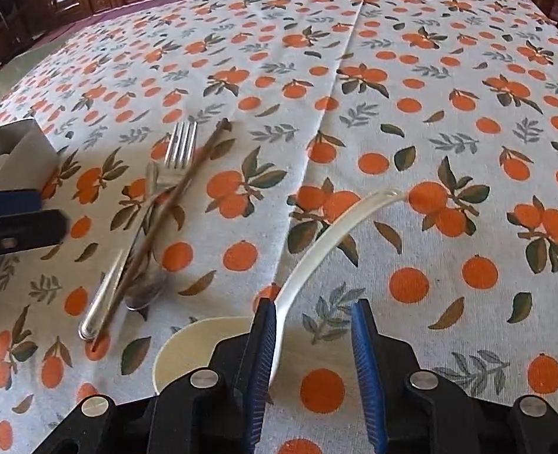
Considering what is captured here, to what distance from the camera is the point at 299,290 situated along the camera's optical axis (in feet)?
0.583

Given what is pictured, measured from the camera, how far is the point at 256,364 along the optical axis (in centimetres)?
8.7

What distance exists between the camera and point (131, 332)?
0.193 meters

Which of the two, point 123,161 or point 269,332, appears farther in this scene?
point 123,161

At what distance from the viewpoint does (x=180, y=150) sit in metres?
0.287

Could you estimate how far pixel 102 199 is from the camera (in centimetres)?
27.2

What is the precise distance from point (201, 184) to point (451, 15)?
40.8cm

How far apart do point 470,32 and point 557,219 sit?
0.293 meters

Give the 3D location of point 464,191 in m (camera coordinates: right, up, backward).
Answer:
(0.118, 0.022, -0.209)

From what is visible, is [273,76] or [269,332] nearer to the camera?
[269,332]

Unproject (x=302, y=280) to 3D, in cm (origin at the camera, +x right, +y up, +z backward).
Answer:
(1.1, -2.6, -17.7)

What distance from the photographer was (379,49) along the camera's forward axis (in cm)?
34.1

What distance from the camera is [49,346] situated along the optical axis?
7.70 inches

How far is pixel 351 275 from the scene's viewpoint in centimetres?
19.0

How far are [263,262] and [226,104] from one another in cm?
17.9

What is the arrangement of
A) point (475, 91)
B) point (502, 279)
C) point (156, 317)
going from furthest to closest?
1. point (475, 91)
2. point (156, 317)
3. point (502, 279)

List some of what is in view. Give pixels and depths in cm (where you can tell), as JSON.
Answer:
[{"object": "table", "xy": [492, 155], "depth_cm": 22.3}, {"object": "white spoon", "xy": [316, 255]}]

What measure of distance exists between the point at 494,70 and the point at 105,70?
50.9 centimetres
